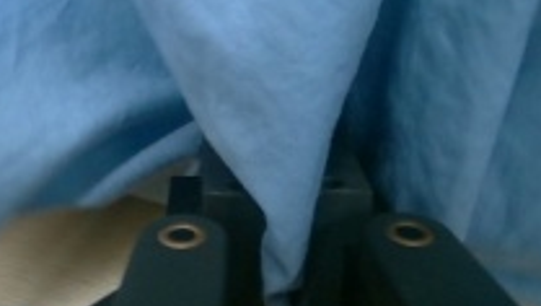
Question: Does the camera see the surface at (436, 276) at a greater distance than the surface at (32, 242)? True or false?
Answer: false

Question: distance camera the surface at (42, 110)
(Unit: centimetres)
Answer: 8.8cm

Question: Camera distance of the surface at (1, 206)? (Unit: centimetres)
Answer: 8.6cm

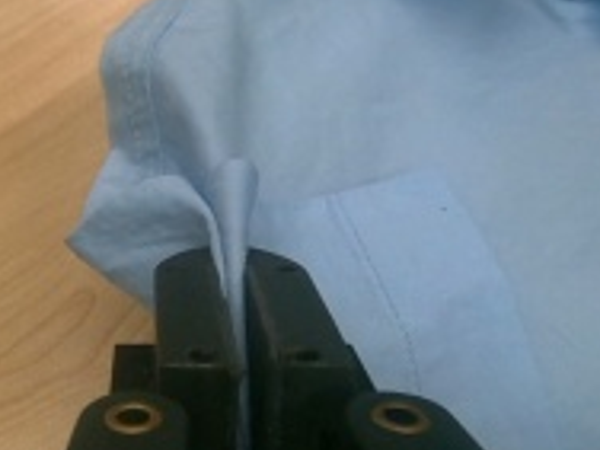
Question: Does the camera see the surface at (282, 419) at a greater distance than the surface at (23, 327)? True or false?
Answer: false

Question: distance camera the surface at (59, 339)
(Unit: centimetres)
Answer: 17.1cm

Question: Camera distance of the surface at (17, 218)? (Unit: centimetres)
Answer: 18.8cm

